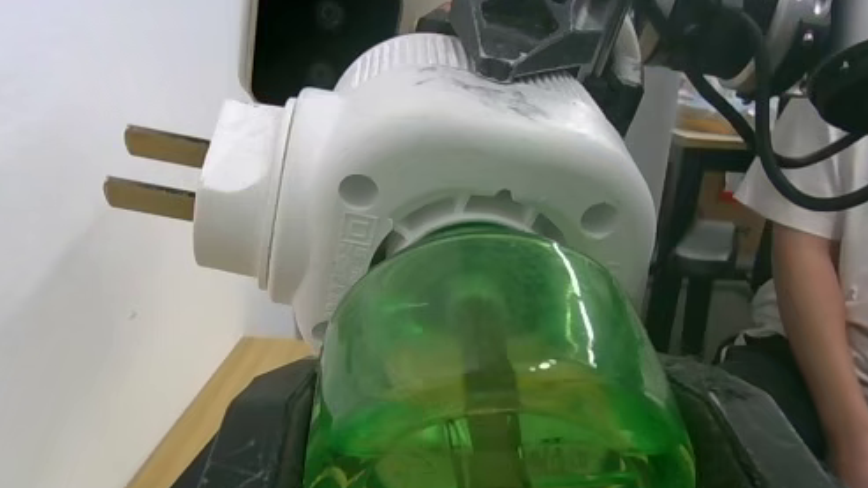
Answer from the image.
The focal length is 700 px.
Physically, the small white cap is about one inch in length.
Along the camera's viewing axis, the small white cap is four inches out.
